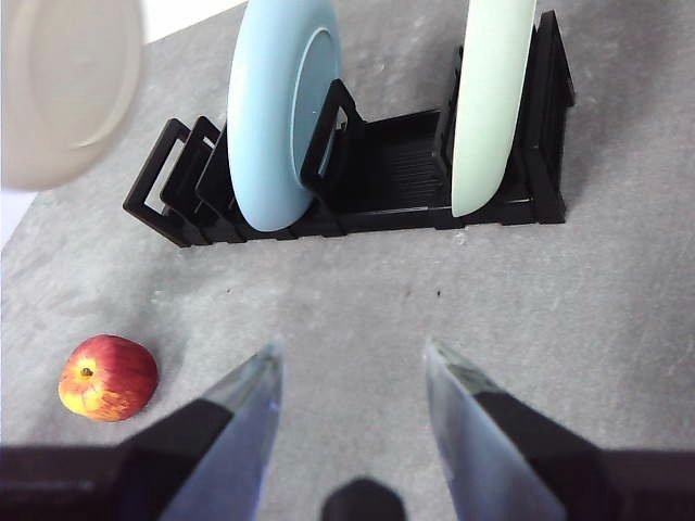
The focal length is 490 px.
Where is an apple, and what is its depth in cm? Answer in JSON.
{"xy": [106, 382], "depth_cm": 40.4}
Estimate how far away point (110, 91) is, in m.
0.34
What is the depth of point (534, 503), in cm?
7.3
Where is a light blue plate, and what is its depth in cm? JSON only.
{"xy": [286, 65], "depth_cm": 30.3}
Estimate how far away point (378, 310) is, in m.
0.37
